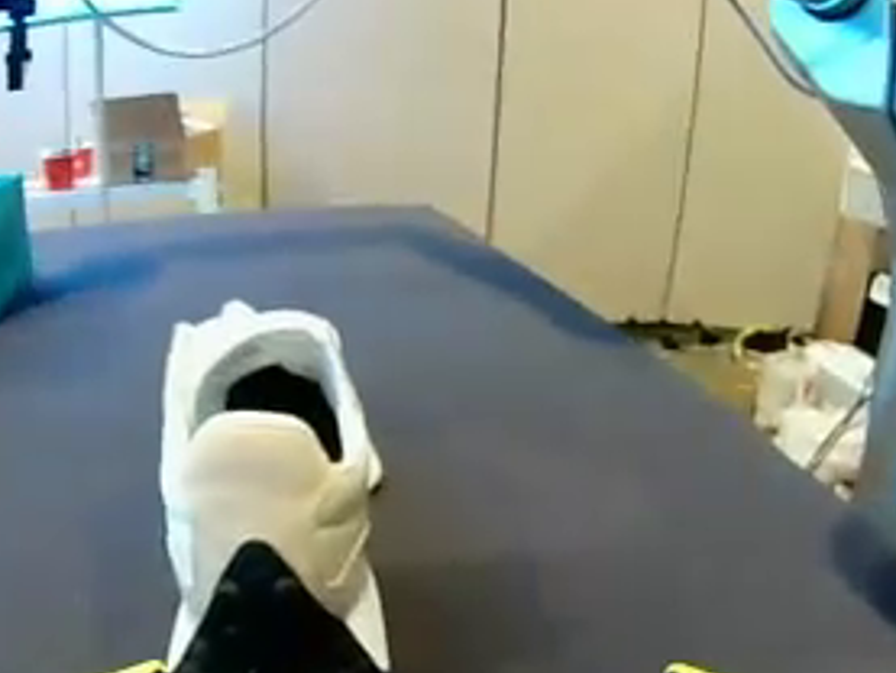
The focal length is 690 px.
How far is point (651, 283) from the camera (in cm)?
261.4
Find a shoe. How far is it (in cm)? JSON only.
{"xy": [263, 503], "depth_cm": 22.1}
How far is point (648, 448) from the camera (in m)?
0.464
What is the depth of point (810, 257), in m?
2.642
